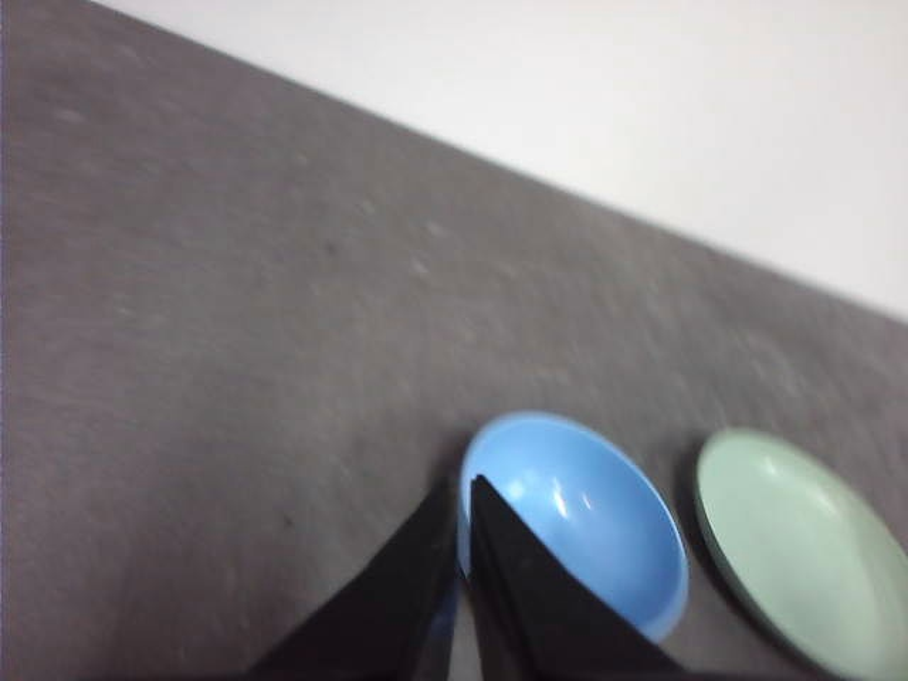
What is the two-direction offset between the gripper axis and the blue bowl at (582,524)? 7.1cm to the right, then 17.1cm down
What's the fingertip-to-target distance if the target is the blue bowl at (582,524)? 29.0cm
